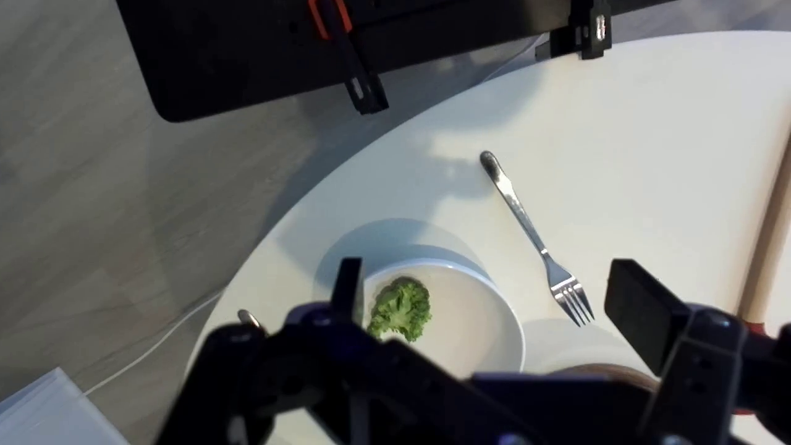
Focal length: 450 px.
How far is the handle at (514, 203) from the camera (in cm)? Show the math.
True span ≈ 12.2 cm
Endpoints: (482, 152), (549, 257)
Span in pixels = √((549 - 482)² + (257 - 152)²) = 125 px
Depth = focal length × true span / span in pixels = 450 × 12.2 / 125 = 43.9 cm
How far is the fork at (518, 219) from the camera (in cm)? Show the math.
True span ≈ 19.7 cm
Endpoints: (480, 162), (588, 322)
Span in pixels = √((588 - 480)² + (322 - 162)²) = 193 px
Depth = focal length × true span / span in pixels = 450 × 19.7 / 193 = 45.9 cm
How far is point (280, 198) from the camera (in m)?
1.219
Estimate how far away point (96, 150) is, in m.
1.215
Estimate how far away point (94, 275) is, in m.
1.312
